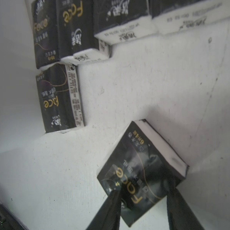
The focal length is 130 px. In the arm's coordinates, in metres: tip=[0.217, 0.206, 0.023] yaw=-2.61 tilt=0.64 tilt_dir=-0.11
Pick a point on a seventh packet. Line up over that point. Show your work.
Seventh packet: pixel (141, 159)
Where the gripper would land: (139, 193)
Offset right in the image ≈ 0.006 m
Offset up in the image ≈ 0.028 m
Image right, in the arm's axes = (cos(yaw), sin(yaw)) = (cos(-2.61), sin(-2.61)) = (-0.862, -0.507)
Image up, in the arm's axes = (-sin(yaw), cos(yaw)) = (0.507, -0.862)
Move = offset right * image right + offset up * image up = 0.006 * (-0.862, -0.507) + 0.028 * (0.507, -0.862) = (0.009, -0.027) m
New position = tip + move = (0.217, 0.206) + (0.009, -0.027) = (0.226, 0.179) m
Length of the move = sqrt(0.009^2 + (-0.027)^2) = 0.028 m
Lined up to begin with (within 0.02 m)? 0.028 >= 0.02, so no
